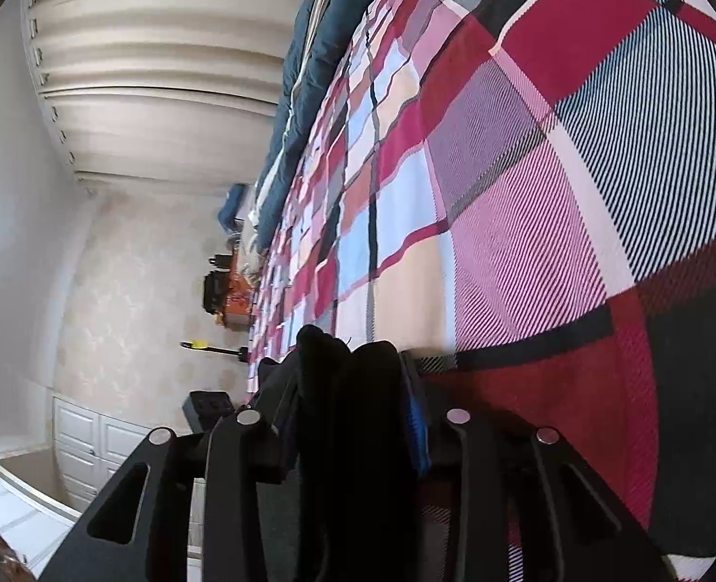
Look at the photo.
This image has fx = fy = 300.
Query: From the camera, how far is point [254, 38] in millimetres?
Result: Approx. 1044 millimetres.
Query: depth of point [392, 293]
Answer in millimetres.
Result: Approx. 159 millimetres.
Query: Depth-wise, point [429, 344] or point [396, 124]: which comes first?
Result: Point [429, 344].
Query: need distance point [254, 38] to point [392, 293]
Answer in millimetres.
Result: Approx. 1630 millimetres.
Query: For point [241, 306] and point [535, 433], which is farther from the camera?
Result: Point [241, 306].
